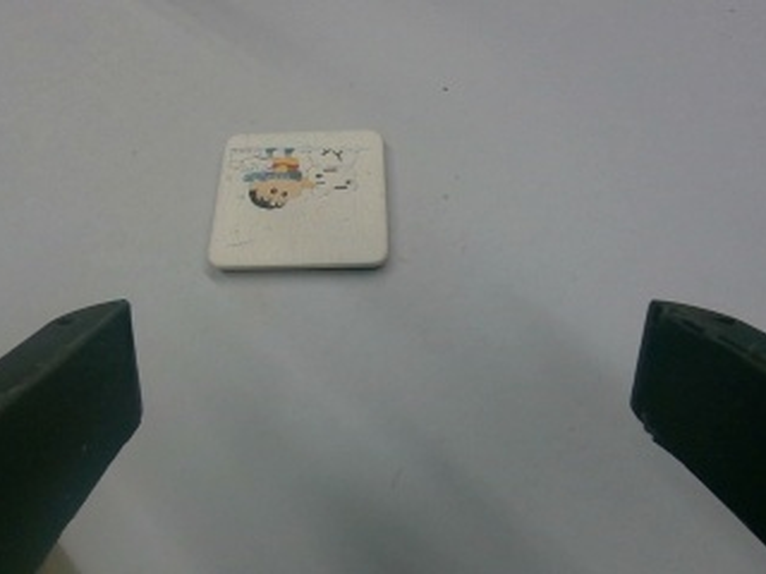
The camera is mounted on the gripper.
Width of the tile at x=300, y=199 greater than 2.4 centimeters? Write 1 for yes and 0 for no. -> 1
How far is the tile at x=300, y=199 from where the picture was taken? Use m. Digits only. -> 0.176
